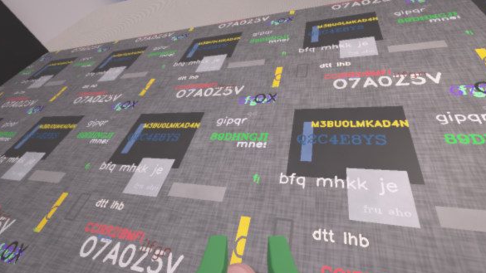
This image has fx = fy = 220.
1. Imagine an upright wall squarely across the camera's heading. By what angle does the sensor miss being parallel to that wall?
Approx. 45 deg.
